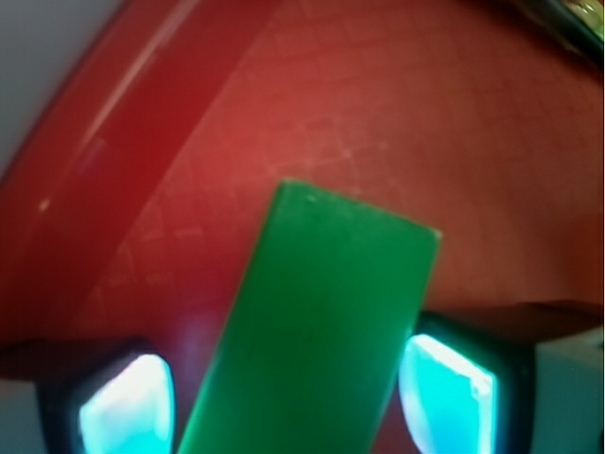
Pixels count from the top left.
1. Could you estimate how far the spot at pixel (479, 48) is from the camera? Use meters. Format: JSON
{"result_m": 0.099}
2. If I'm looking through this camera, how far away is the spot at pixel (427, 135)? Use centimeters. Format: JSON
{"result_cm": 8.9}
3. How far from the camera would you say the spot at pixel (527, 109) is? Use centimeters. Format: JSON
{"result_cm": 9.6}
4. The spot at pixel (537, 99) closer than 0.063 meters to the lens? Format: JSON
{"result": false}
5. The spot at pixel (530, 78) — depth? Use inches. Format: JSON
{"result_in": 3.9}
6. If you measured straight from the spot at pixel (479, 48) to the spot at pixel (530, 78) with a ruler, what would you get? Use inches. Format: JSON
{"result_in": 0.8}
